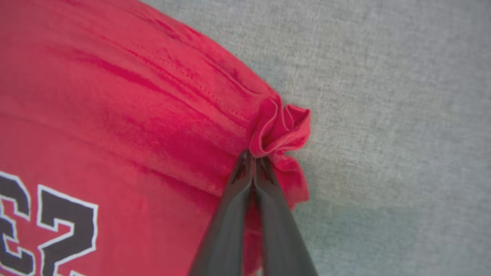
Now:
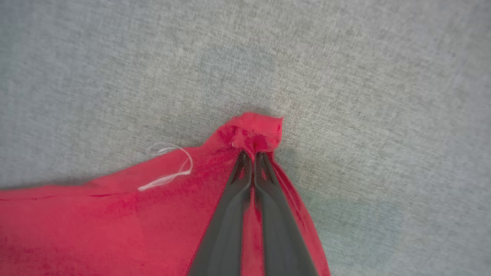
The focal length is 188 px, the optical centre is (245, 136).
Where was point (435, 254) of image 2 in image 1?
out of view
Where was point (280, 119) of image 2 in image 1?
moved
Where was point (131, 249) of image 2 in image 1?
out of view
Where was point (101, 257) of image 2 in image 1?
out of view
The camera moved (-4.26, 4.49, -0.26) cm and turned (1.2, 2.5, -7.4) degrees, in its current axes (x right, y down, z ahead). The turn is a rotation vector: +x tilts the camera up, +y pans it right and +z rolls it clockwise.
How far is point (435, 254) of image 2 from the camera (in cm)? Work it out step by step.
Match in image 1: out of view, so can't triangulate
Depth: about 10.3 cm
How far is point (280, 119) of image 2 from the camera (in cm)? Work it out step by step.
Match in image 1: it moved, so can't triangulate
Depth: about 8.9 cm
